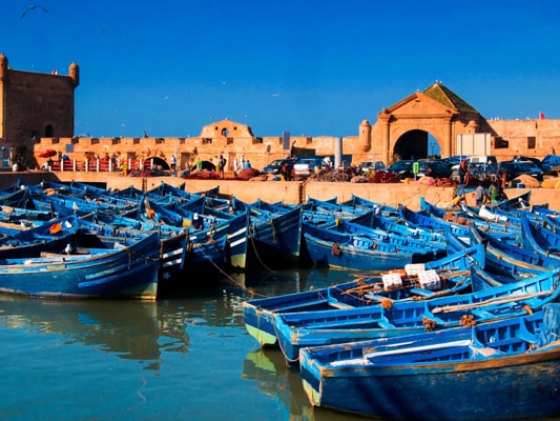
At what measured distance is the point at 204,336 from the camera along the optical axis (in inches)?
478

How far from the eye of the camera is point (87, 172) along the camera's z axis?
37473 mm

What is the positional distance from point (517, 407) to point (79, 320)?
7340mm

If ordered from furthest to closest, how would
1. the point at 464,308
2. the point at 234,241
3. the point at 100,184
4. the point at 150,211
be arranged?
the point at 100,184 > the point at 150,211 > the point at 234,241 > the point at 464,308

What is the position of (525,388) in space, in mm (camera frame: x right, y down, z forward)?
(2399, 1737, 8078)

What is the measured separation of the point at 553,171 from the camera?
3203cm

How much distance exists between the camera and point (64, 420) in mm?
8704

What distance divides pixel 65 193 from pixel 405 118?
1585cm

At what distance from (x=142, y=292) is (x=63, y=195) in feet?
50.6

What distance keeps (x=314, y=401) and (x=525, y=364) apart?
218 centimetres

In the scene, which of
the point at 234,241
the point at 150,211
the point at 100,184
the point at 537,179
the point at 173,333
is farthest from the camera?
the point at 100,184

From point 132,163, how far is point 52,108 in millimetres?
10813

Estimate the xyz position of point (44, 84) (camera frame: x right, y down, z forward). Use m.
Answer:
(-13.73, -7.32, 48.21)

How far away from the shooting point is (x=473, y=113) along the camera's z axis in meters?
37.5

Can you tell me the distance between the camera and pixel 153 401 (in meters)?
9.26

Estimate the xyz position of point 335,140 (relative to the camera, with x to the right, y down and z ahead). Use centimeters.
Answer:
(245, -308, 3645)

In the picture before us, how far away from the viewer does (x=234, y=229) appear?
1651 centimetres

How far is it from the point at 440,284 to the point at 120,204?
15863mm

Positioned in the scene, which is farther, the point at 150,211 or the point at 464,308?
the point at 150,211

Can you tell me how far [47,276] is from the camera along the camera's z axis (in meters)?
14.0

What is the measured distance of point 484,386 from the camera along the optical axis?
8.03m

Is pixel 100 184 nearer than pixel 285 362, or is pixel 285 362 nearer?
pixel 285 362

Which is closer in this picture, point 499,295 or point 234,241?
point 499,295
